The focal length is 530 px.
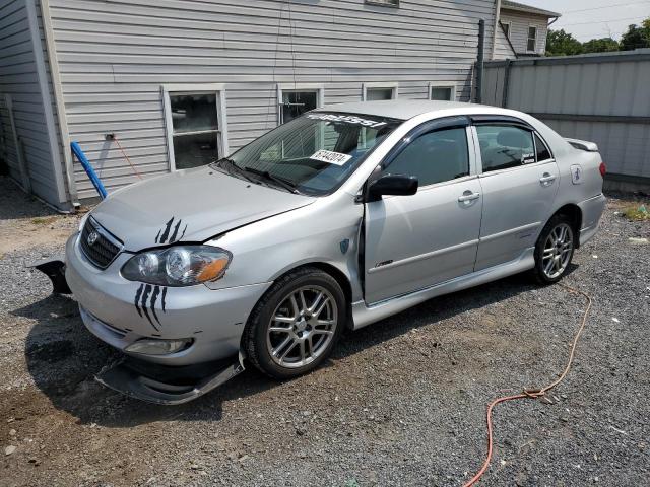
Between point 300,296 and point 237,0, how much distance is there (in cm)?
687

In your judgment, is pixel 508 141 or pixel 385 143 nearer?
pixel 385 143

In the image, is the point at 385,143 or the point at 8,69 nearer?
the point at 385,143

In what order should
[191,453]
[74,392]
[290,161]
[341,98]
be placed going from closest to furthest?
[191,453], [74,392], [290,161], [341,98]

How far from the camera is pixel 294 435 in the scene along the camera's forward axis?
2854 mm

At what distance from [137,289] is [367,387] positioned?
1495mm

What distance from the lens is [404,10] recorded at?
11.0m

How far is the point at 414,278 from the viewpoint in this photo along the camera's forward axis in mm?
3814

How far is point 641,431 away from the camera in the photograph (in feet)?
9.70

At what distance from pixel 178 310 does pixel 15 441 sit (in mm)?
1070

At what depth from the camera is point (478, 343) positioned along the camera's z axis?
12.8 feet

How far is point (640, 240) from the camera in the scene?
6.54 metres

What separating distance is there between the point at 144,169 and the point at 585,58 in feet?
26.4

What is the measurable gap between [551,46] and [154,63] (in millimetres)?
54846

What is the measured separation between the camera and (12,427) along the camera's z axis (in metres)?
2.84

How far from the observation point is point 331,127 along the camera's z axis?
13.5 feet

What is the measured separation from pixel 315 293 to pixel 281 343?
366mm

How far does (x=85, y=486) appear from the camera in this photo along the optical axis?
8.05 feet

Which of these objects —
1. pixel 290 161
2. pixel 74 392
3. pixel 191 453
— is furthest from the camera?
pixel 290 161

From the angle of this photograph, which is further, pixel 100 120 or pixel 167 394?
pixel 100 120

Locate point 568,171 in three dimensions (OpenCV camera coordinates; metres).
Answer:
(2.18, -0.64, 4.77)

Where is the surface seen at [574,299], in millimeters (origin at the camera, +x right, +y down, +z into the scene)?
(2214, 500, 4711)

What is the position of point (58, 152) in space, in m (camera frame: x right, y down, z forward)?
(-3.64, -1.24, 7.25)
